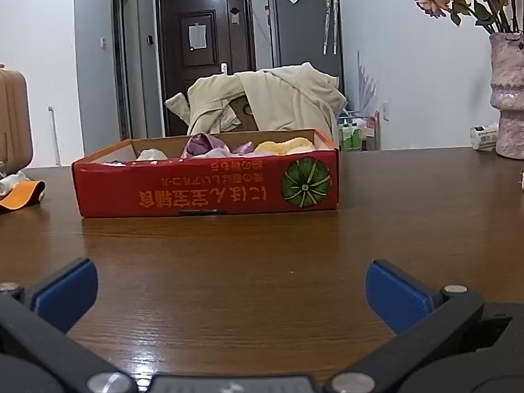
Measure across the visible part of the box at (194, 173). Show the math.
Actual size ≈ 32.2 cm
Edges: (73, 178), (338, 169)
Apparent size = √((338 − 73)² + (178 − 169)²) = 265 px
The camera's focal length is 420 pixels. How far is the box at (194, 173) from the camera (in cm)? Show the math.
Distance from the camera = focal length × actual size / apparent size = 420 × 32.2 / 265 = 51.0 cm
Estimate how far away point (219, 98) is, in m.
1.366
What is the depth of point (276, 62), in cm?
321.2
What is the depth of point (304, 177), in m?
0.468
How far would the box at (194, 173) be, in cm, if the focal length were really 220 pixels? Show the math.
Distance from the camera = focal length × actual size / apparent size = 220 × 32.2 / 265 = 26.7 cm
